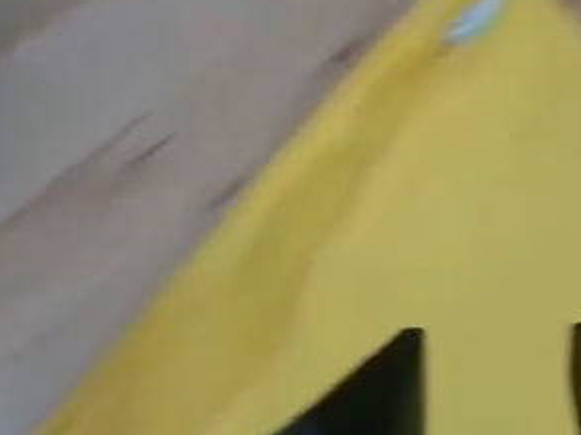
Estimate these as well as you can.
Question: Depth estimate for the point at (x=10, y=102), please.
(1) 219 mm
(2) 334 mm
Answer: (1)

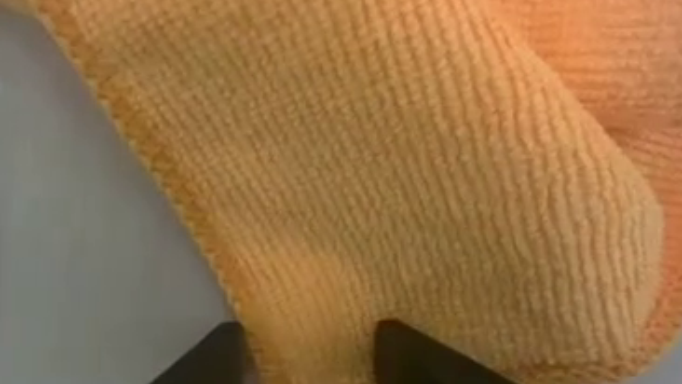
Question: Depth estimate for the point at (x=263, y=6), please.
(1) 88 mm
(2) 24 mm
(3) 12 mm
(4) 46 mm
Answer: (1)

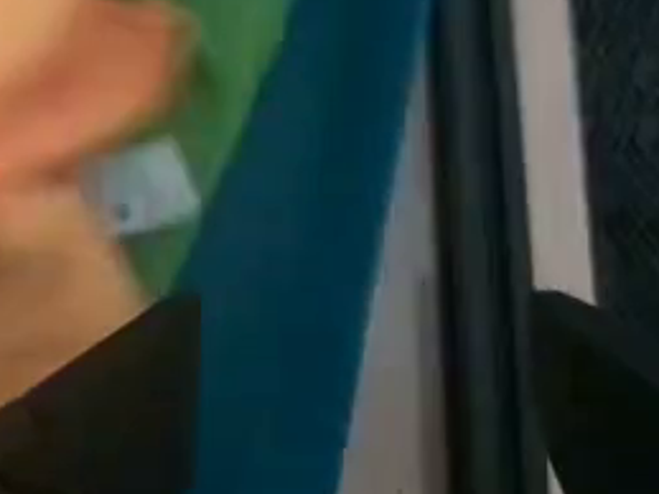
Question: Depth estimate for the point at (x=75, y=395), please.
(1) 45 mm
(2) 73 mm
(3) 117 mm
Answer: (2)

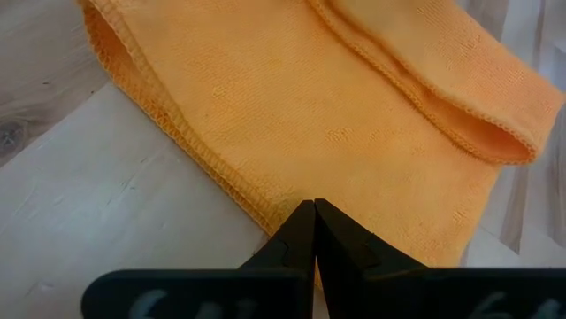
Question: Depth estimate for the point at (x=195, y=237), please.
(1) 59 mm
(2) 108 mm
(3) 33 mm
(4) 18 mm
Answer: (2)

